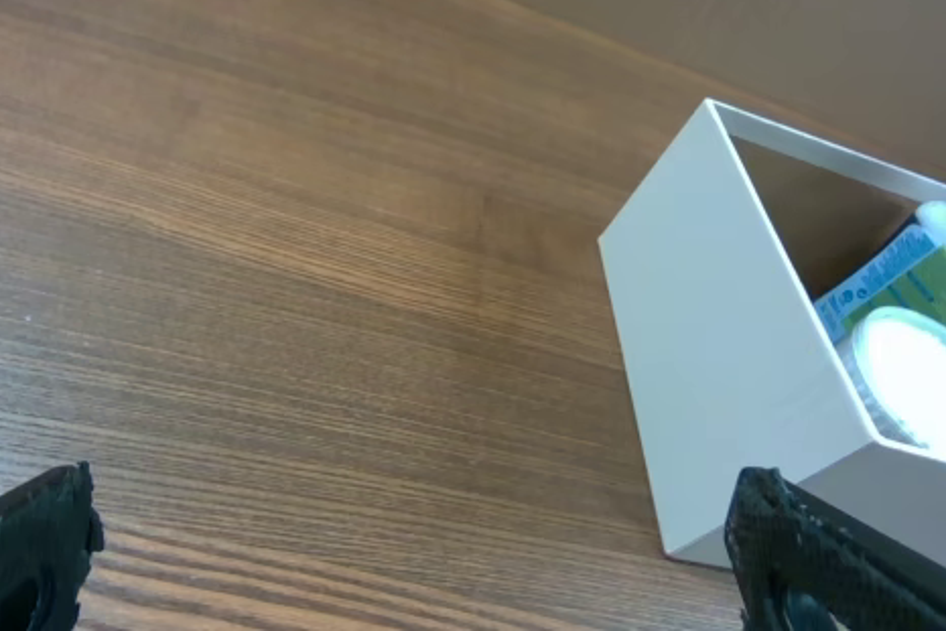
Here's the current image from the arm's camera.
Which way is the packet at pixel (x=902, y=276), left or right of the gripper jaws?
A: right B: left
A
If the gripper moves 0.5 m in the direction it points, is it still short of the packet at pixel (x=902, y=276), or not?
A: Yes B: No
B
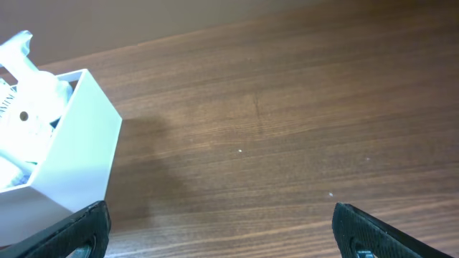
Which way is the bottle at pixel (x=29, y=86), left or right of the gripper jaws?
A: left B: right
A
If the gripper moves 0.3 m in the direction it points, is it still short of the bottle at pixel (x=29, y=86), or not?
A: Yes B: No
B
